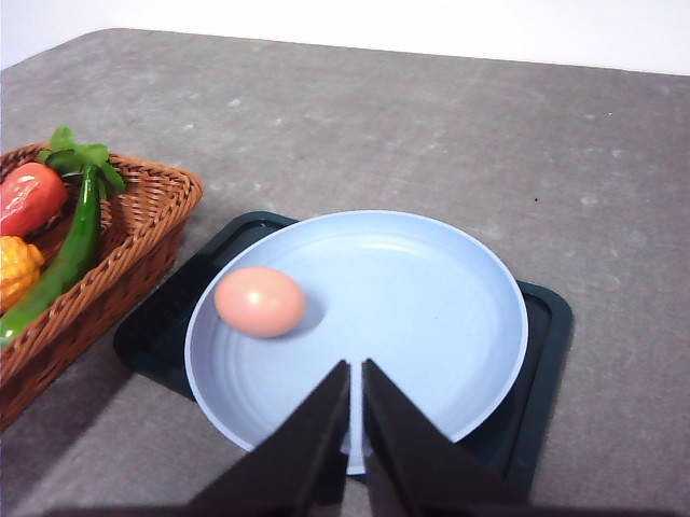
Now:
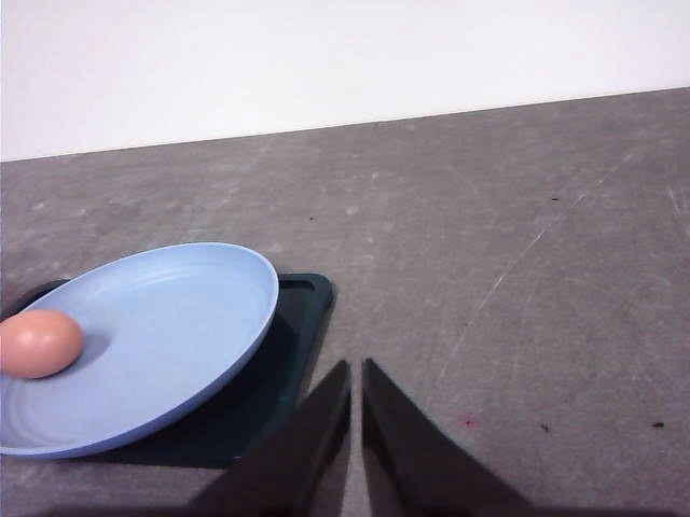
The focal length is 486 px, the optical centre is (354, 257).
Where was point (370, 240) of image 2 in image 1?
[615, 254]
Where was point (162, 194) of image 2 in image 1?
[360, 119]
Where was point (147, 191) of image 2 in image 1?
[343, 110]
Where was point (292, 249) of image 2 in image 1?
[514, 239]
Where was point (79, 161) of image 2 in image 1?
[269, 50]
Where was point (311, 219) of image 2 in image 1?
[535, 200]
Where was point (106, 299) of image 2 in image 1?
[317, 256]
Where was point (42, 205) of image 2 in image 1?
[237, 102]
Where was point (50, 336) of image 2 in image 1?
[276, 301]
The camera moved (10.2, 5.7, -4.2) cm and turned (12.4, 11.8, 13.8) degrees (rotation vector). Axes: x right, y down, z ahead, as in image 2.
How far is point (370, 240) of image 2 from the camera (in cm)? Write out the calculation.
Same point in image 1: (615, 254)
Lens distortion: small
With the camera's turn undone = (615, 254) rotated by (-12.4, -11.8, -13.8) degrees = (504, 309)
Shift in x = 504 - 370 = 134 px
Pixels from centre = 504 - 354 = 150 px
Depth = (focal length × move right - pixels from centre × move ahead) / shift = (486 × 10.2 - 150 × (-4.2)) / 134 = (4957.2 - (-630)) / 134 = 5587.2 / 134 = 41.7 cm
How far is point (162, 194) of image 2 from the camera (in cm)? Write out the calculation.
Same point in image 1: (360, 119)
Lens distortion: small
With the camera's turn undone = (360, 119) rotated by (-12.4, -11.8, -13.8) degrees = (240, 240)
Shift in x = 240 - 162 = 78 px
Pixels from centre = 240 - 354 = -114 px
Depth = (focal length × move right - pixels from centre × move ahead) / shift = (486 × 10.2 - (-114) × (-4.2)) / 78 = (4957.2 - 478.8) / 78 = 4478.4 / 78 = 57.4 cm
